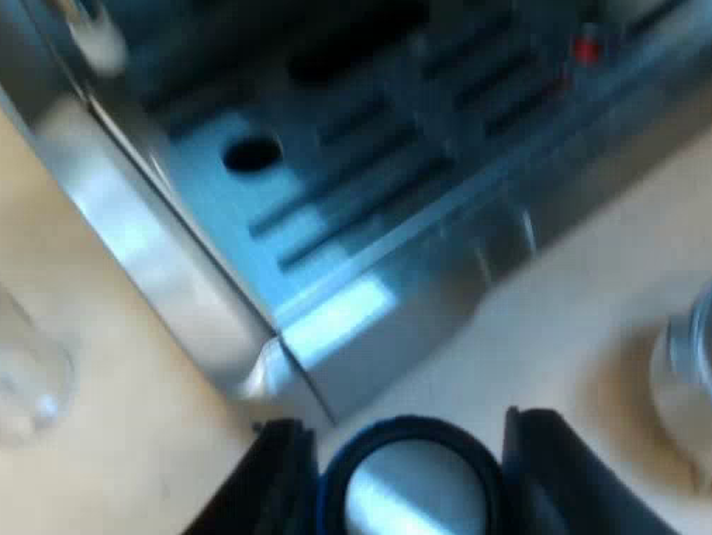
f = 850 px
Question: how far is it point (x=348, y=461) to point (x=90, y=445)
a) 92mm
b) 302mm
c) 137mm
d) 203mm
Answer: d

Question: How far does the blue tamper located at (x=408, y=515) lie from the point of view of this shot?
a) 102mm
b) 45mm
c) 68mm
Answer: a

Question: What is the range offset of the espresso machine located at (x=389, y=173) behind point (x=348, y=461)?
a) 279mm
b) 156mm
Answer: b

Question: Need depth of point (x=569, y=104) from the camera.
a) 1036mm
b) 531mm
c) 272mm
Answer: c

Question: Could you tell me how far apart the espresso machine located at (x=389, y=173) and the blue tamper located at (x=408, y=515) really are?
a) 172mm
b) 282mm
Answer: a

Question: Estimate depth: point (x=539, y=161).
a) 265mm
b) 165mm
Answer: a

